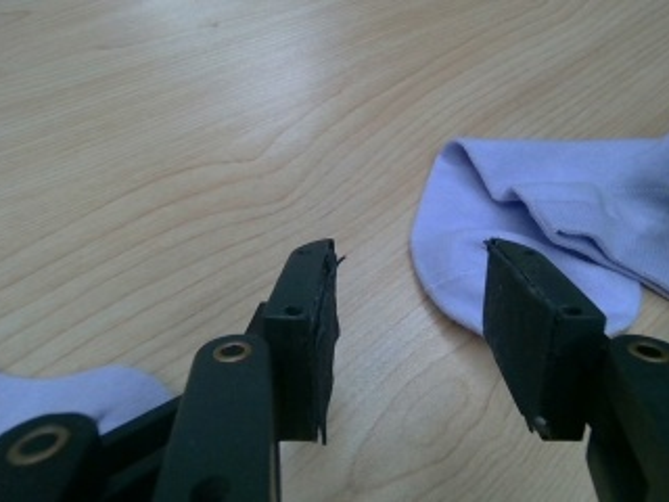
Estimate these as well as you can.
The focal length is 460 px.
[request] I'd like the distance from the camera to the point at (122,24). Give it in centimetres. Just the number.
[reply] 24.2
[request] I'd like the distance from the camera to the point at (475,275). Give it in centimetres. Just the number.
[reply] 14.9
[request] I'd like the distance from the camera to the point at (400,199). Give it in centimetres. Just the number.
[reply] 17.7
[request] I'd like the distance from the camera to the point at (122,72). Give it in centimetres. Just the number.
[reply] 21.9
